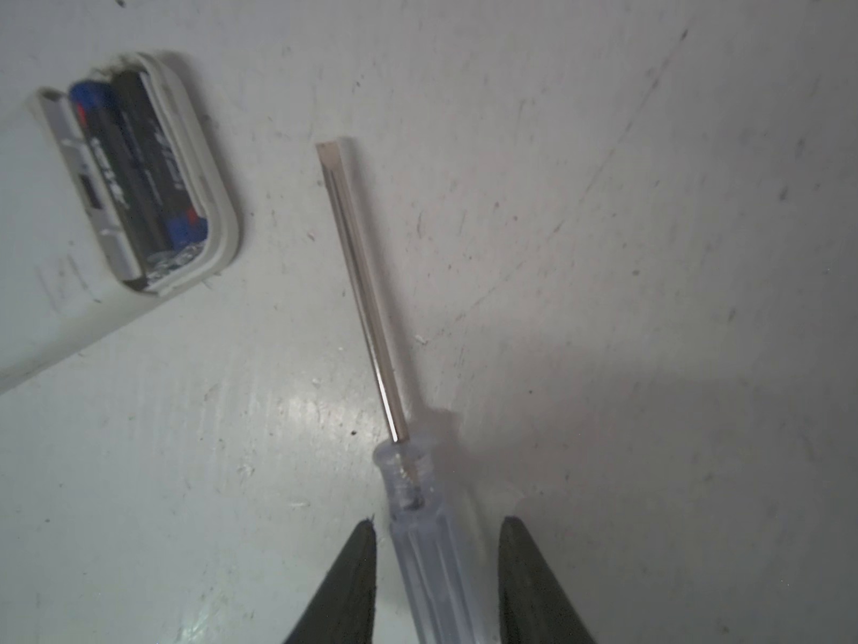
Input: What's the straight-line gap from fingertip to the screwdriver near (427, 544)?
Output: 0.004 m
